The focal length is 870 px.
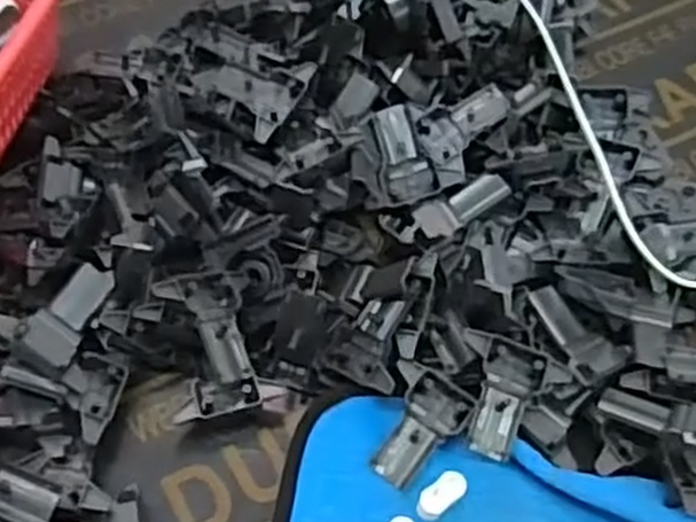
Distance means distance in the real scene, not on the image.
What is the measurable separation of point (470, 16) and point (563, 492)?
298 millimetres

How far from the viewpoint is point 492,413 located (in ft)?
1.46

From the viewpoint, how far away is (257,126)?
520mm

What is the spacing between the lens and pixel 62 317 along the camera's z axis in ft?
1.42

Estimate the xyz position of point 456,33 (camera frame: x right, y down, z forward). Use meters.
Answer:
(0.065, -0.136, 0.541)

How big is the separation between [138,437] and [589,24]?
42.1cm

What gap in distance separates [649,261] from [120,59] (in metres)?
0.34

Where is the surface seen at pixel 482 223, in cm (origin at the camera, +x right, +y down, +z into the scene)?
(7.8, -2.2, 52.1)

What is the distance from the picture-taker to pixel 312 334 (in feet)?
1.45

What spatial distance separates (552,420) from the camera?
458mm

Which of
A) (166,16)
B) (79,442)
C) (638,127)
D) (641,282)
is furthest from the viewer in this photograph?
(166,16)

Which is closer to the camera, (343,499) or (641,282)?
(343,499)

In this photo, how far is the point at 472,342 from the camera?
0.45 metres

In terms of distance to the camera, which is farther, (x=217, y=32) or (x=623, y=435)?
(x=217, y=32)

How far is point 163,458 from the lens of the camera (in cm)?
44.9

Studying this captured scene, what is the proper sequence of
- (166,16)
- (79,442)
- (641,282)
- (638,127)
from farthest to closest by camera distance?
(166,16) > (638,127) > (641,282) > (79,442)

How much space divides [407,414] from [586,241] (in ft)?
0.50

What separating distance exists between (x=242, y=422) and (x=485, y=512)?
0.435 feet

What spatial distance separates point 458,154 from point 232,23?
0.602 feet

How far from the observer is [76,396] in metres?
0.43

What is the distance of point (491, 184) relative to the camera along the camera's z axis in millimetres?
520

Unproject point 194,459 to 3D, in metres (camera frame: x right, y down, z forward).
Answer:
(-0.081, 0.104, 0.450)

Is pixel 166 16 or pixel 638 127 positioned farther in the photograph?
pixel 166 16
